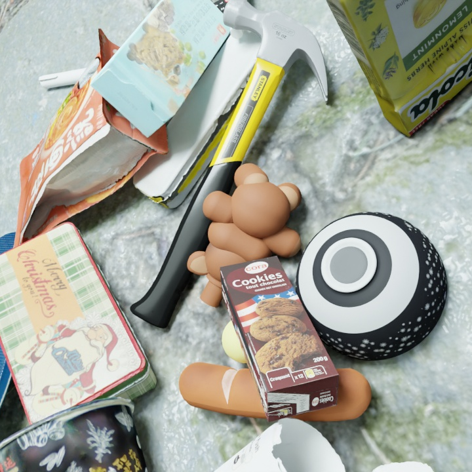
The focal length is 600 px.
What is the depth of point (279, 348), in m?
0.45
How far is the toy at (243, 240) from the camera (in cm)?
54.2
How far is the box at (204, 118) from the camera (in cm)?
62.8
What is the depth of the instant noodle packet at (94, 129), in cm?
67.8
